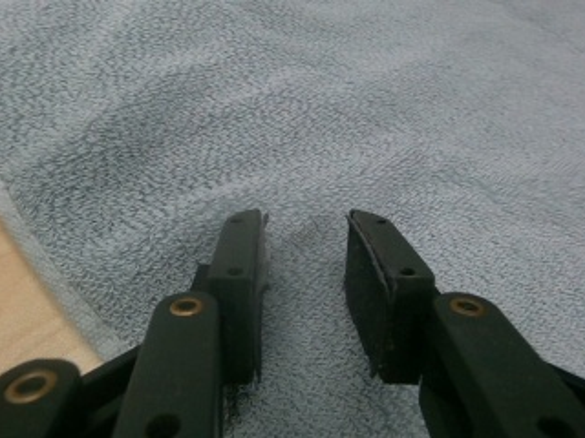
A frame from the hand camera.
Question: What distance separates the surface at (584, 371) from the camera? [mm] A rough figure will do. Answer in a sentence.
Answer: The camera is 116 millimetres from the surface at (584, 371).

Question: What's the distance to the surface at (28, 66) from the camera position? [mm] A rough figure will do. Tell me briefly.
Answer: Around 122 millimetres.

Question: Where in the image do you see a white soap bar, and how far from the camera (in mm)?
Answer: This photo doesn't show any white soap bar.

Question: What is the depth separation between the towel near (337, 117) and the surface at (454, 19), the farther of the two? [mm] A rough figure will do. Answer in a sentence.
Answer: The gap is 69 millimetres.

